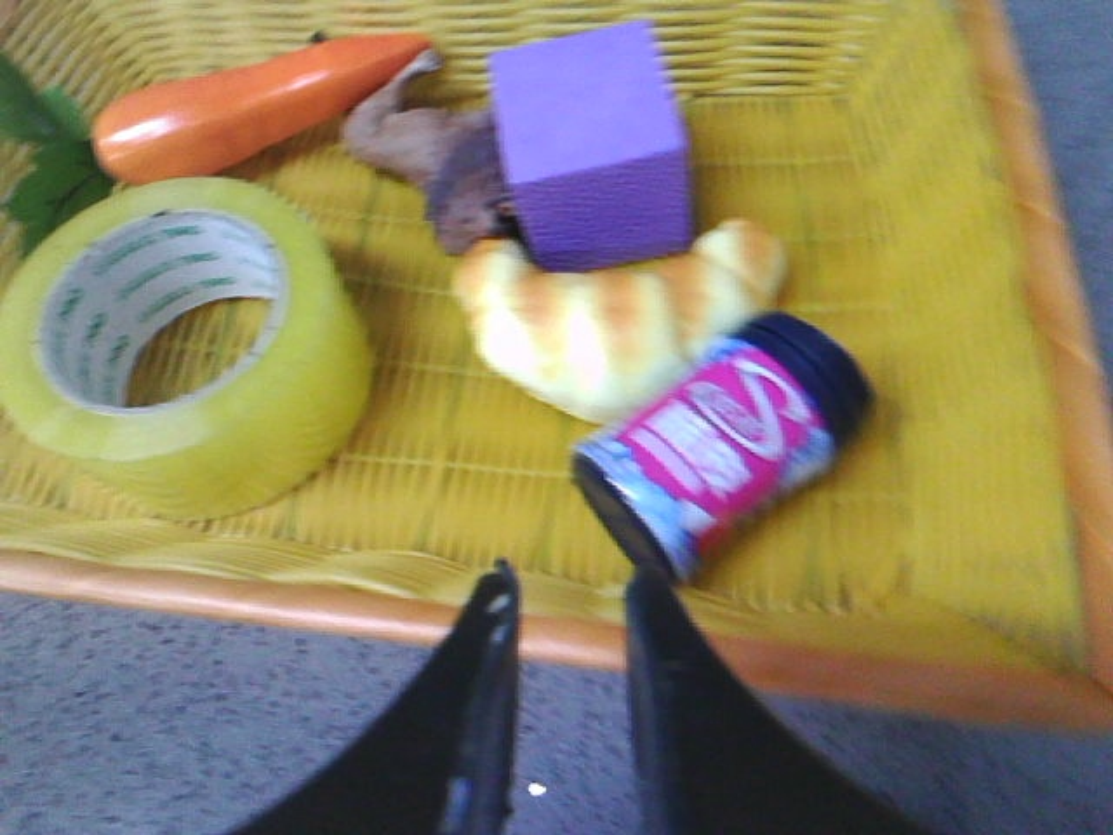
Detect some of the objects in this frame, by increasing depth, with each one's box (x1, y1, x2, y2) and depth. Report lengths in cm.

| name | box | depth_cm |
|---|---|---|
| yellow woven basket | [0, 0, 1113, 727] | 23.6 |
| pink and black can | [572, 311, 873, 581] | 23.9 |
| toy croissant | [454, 219, 786, 423] | 26.8 |
| purple cube | [490, 21, 692, 271] | 28.5 |
| yellow tape roll | [0, 177, 372, 518] | 29.5 |
| orange toy carrot | [92, 33, 431, 184] | 34.5 |

